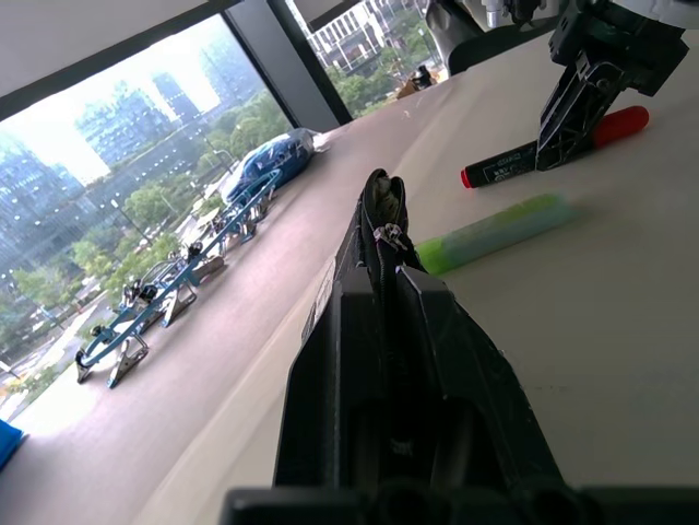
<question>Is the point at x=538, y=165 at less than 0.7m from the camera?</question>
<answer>yes</answer>
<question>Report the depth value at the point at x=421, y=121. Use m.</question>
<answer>0.515m.</answer>
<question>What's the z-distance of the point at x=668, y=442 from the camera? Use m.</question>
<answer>About 0.131m.</answer>
